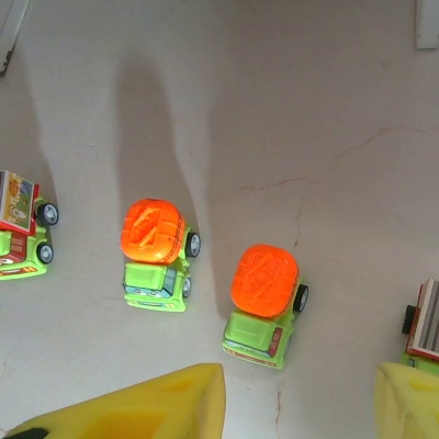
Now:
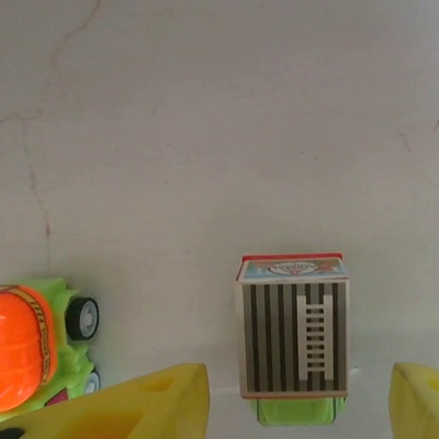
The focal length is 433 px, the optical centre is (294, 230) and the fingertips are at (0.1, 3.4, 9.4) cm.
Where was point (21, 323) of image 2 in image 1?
[293, 268]
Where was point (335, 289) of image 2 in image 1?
out of view
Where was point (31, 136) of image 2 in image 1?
[309, 191]
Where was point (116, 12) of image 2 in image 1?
[380, 145]
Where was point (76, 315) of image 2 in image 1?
[301, 293]
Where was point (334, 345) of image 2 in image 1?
out of view
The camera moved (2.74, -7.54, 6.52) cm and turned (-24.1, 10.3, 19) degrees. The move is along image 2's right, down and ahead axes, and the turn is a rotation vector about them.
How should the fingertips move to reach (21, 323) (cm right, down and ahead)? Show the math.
In image 1: (293, 268)
Lens distortion: small
Corrected for the turn = (293, 268) rotated by (24.1, -10.3, -19) degrees = (194, 94)
Parallax in y = 94 - 323 = -229 px
Pixels from centre = 94 - 230 = -136 px
Depth = (focal length · move down - pixels from centre · move ahead) / parallax = (433 · (-7.54) - (-136) · 6.52) / (-229) = (-3264.82 - (-886.72)) / (-229) = -2378.1 / (-229) = 10.4 cm
Right of the camera = (x - centre x) · depth / focal length = (21 - 294) · 10.4 / 433 = -6.6 cm
Down from the camera = (y - centre y) · depth / focal length = (323 - 230) · 10.4 / 433 = 2.2 cm
From the fingertips = (right, down, depth) - fingertips = (-6.6, 2.2, 10.4) - (0.1, 3.4, 9.4) = (-6.7, -1.2, 1.0) cm
Would closing now pinch that exact spot? no
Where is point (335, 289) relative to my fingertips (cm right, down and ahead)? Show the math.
In image 1: out of view, so can't triangulate
Depth ≈ 9.6 cm
Right of the camera = (x - centre x) · depth / focal length = (335 - 294) · 9.6 / 433 = 0.9 cm
Down from the camera = (y - centre y) · depth / focal length = (289 - 230) · 9.6 / 433 = 1.3 cm
From the fingertips = (right, down, depth) - fingertips = (0.9, 1.3, 9.6) - (0.1, 3.4, 9.4) = (0.8, -2.1, 0.2) cm
Would closing now pinch that exact spot? maybe
